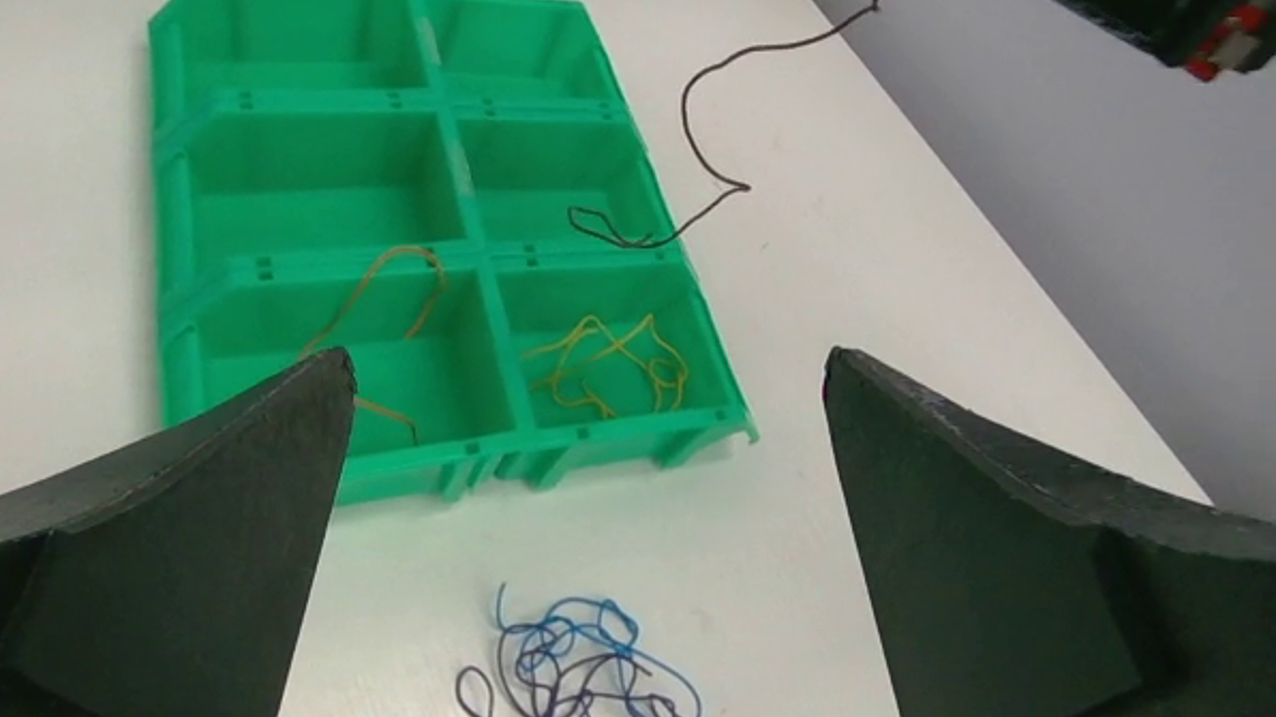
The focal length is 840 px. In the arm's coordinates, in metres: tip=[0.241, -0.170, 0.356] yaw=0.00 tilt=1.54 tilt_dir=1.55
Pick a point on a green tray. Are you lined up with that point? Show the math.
Green tray: at (345, 118)
Where the gripper would land if lowered straight down: (360, 706)
Offset right in the picture ≈ -0.069 m
Offset up in the picture ≈ 0.313 m
Picture right, in the arm's axes = (cos(yaw), sin(yaw)) = (cos(0.00), sin(0.00)) = (1.000, 0.000)
Picture up, in the arm's axes = (-sin(yaw), cos(yaw)) = (0.000, 1.000)
Move = offset right · picture right + offset up · picture up = -0.069 · (1.000, 0.000) + 0.313 · (0.000, 1.000) = (-0.069, 0.313) m
Goal = tip + move = (0.241, -0.170) + (-0.069, 0.313) = (0.172, 0.143) m
Distance to move = √((-0.069)² + 0.313²) = 0.321 m
Lined up (within 0.02 m)? 0.321 ≥ 0.02, so no
